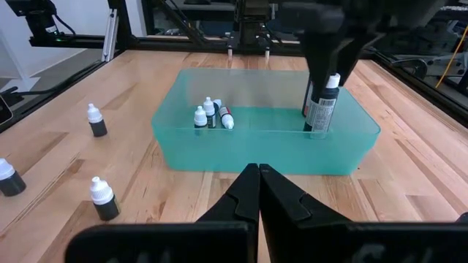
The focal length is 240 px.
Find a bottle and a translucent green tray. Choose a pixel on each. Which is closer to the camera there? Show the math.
Bottle: pixel (103, 196), depth ≈ 21.8 cm
Translucent green tray: pixel (262, 93), depth ≈ 41.0 cm
Compare the depths: 21.8 < 41.0
Closer: bottle
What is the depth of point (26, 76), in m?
2.424
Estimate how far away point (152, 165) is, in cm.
29.8
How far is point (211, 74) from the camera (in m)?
0.388
